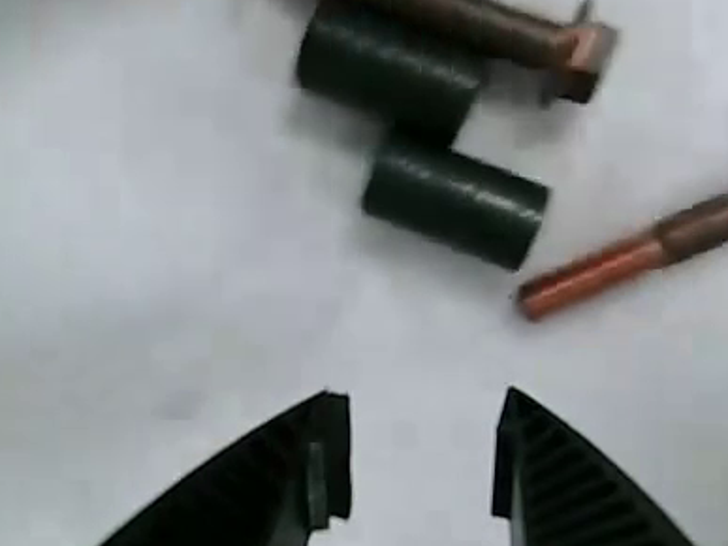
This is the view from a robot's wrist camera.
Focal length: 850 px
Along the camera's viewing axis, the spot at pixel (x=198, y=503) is 4.2 inches out.
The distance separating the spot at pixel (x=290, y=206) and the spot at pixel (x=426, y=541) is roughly 3.2 inches.
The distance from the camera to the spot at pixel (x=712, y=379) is 7.0 inches.
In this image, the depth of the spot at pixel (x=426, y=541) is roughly 7.6 inches.
